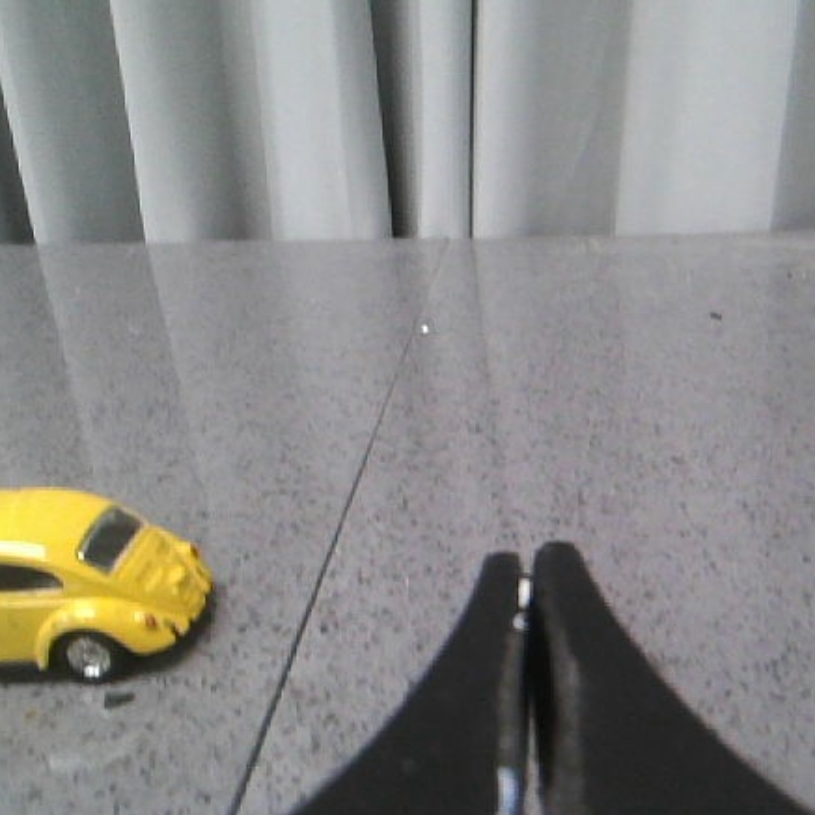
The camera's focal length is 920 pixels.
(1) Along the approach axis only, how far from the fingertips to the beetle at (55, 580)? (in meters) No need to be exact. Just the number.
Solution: 0.11
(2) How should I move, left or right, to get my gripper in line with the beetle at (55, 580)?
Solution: left
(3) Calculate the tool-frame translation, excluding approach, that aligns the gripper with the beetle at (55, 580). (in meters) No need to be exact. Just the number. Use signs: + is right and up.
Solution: [-0.13, -0.07]
